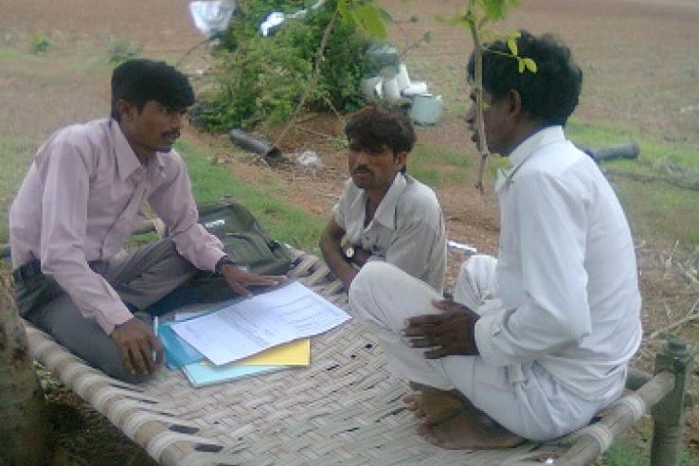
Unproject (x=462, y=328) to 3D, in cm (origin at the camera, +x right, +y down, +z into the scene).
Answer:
(30, 25, 241)

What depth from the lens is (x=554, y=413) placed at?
2357 mm

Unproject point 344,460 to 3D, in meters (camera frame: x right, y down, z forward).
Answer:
(-0.01, 0.65, 2.62)

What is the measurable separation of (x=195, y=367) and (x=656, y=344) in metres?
2.05

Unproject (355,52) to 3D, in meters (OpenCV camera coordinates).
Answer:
(0.05, -1.47, 7.51)

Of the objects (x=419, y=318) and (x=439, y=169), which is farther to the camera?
(x=439, y=169)

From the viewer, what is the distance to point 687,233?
5289 mm

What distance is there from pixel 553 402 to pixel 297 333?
1213 millimetres

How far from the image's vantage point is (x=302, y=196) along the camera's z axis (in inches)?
232

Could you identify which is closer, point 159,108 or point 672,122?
point 159,108

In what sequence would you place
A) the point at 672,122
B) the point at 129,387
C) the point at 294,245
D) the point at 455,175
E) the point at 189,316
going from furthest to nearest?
the point at 672,122 > the point at 455,175 > the point at 294,245 > the point at 189,316 > the point at 129,387

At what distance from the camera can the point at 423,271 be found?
3.34 m

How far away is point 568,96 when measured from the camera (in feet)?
7.49

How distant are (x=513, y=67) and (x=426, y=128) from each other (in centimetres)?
531

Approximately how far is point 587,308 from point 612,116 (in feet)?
20.7

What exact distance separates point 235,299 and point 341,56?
13.7ft

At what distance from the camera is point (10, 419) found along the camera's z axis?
2717mm

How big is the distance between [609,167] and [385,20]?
4.76 meters

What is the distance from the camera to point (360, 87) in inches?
298

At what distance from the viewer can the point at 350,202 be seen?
356 centimetres

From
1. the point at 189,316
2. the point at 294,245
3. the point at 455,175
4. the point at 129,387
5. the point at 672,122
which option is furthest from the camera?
the point at 672,122

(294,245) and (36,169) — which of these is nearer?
(36,169)

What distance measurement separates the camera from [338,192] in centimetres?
603
